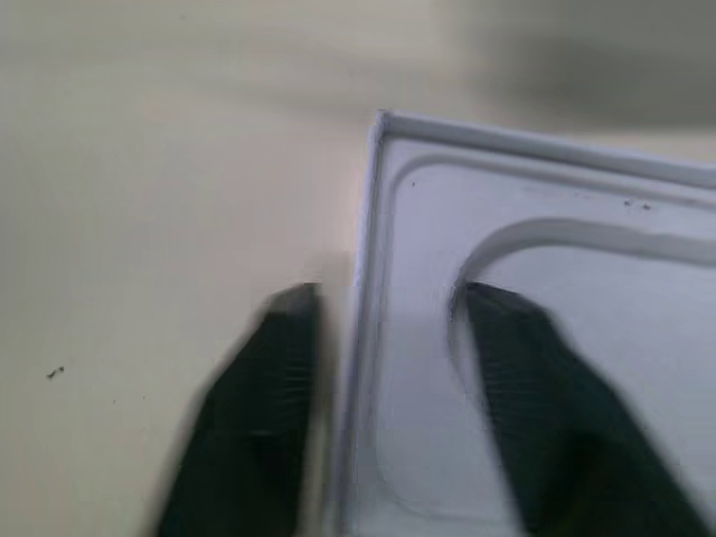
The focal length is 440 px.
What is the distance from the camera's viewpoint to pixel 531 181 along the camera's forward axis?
11.6cm

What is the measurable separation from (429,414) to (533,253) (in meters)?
0.05

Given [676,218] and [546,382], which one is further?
[676,218]

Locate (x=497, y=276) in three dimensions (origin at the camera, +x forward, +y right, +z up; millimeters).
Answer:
(113, 37, -2)

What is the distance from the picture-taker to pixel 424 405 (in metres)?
0.09

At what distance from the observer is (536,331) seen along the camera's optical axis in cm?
7.5

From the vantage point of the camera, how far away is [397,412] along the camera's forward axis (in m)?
0.09

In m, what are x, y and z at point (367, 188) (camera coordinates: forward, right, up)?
(0.117, 0.004, 0.021)

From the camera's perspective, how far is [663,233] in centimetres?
11.6

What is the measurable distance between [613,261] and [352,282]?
7.4 centimetres

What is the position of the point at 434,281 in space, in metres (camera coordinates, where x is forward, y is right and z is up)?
(0.104, 0.019, -0.003)

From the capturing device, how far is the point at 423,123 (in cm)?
11.8

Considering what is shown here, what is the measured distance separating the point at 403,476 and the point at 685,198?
103 mm

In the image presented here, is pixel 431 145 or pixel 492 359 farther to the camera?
pixel 431 145

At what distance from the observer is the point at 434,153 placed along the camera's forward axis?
0.374ft

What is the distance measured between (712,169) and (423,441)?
0.338 ft

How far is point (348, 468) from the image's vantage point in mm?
85

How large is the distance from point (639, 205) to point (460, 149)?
51 mm

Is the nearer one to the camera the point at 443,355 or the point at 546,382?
the point at 546,382

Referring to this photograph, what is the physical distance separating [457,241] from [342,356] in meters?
0.04

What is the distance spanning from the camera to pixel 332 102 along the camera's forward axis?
0.438 feet
